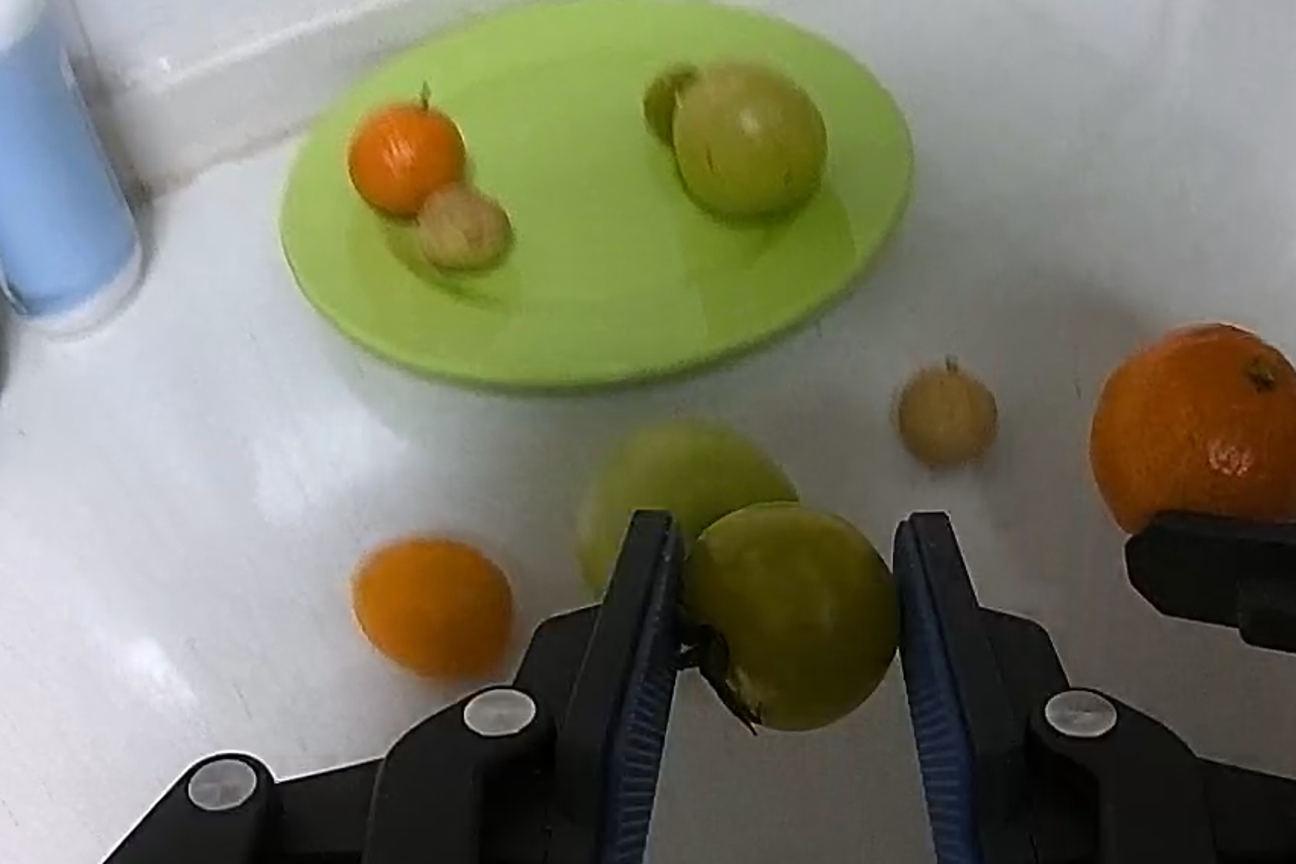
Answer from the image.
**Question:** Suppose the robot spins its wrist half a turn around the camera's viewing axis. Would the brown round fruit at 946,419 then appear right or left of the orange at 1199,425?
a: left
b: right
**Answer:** b

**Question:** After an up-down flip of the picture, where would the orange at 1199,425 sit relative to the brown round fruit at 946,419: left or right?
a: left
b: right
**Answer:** b

